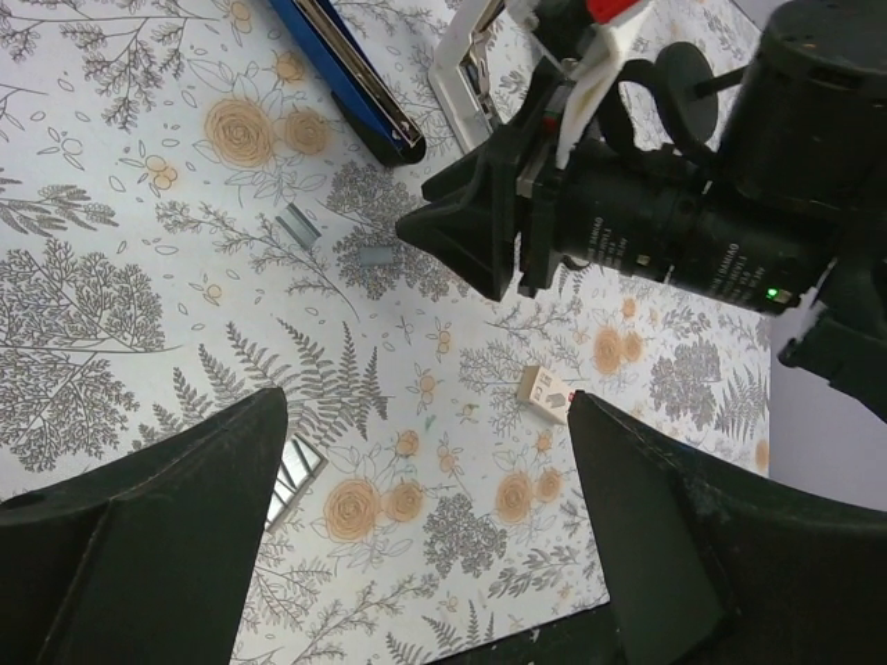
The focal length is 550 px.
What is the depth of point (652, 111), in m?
0.572
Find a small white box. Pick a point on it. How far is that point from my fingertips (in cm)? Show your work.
Where the fingertips would meet: at (427, 403), depth ≈ 14.9 cm
Small white box: at (543, 391), depth ≈ 43.7 cm
Forward = object depth − fingertip depth = 43.7 − 14.9 = 28.8 cm
Right of the fingertips ≈ 9.1 cm
Down from the fingertips ≈ 2.5 cm
Total distance = √(forward² + right² + down²) = √(28.8² + 9.1² + 2.5²) = 30.3 cm
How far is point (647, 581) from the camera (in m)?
0.096
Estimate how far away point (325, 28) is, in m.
0.315
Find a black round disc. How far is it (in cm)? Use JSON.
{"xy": [685, 68], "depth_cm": 58.6}
